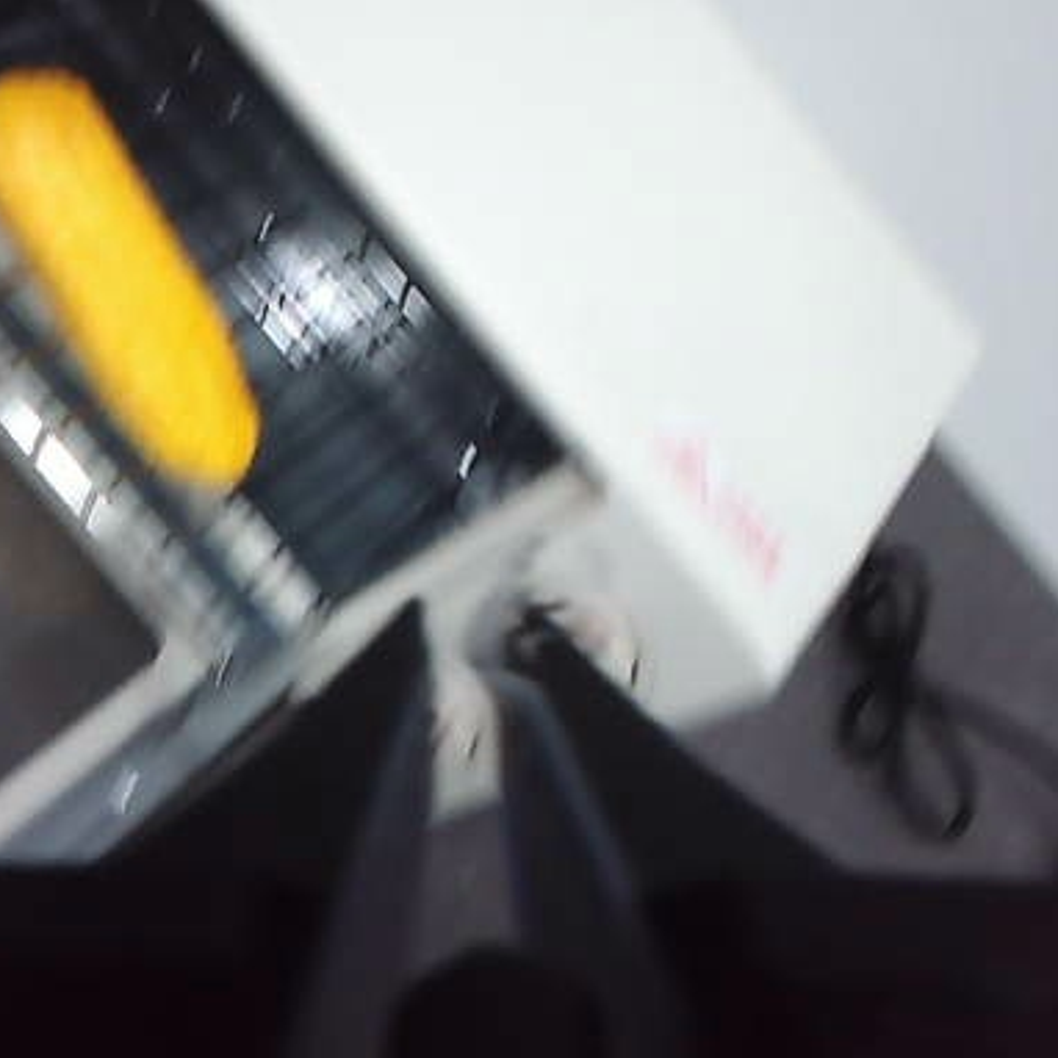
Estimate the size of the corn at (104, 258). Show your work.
Actual span ≈ 13.7 cm
Edges: (0, 79), (237, 486)
Span in pixels = √((237 − 0)² + (486 − 79)²) = 471 px
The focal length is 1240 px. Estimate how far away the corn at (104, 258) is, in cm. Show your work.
Distance = focal length × actual span ÷ span in pixels = 1240 × 13.7 ÷ 471 = 36.1 cm
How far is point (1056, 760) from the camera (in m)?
0.718
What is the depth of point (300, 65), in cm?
30.5
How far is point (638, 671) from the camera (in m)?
0.336
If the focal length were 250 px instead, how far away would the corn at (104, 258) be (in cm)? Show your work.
Distance = focal length × actual span ÷ span in pixels = 250 × 13.7 ÷ 471 = 7.3 cm
